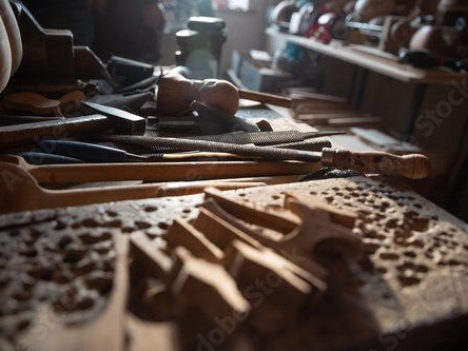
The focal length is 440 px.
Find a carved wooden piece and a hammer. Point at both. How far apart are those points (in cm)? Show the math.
Carved wooden piece: pixel (261, 232), depth ≈ 38.1 cm
Hammer: pixel (49, 130), depth ≈ 56.5 cm
Gap in the image plane ≈ 27.1 cm
Depth gap = 56.5 - 38.1 = 18.4 cm
Total distance = √(gap in the image plane² + depth gap²) = √(27.1² + 18.4²) = 32.8 cm
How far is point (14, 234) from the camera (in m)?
0.37
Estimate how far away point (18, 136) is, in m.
0.53
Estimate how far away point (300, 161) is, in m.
0.57
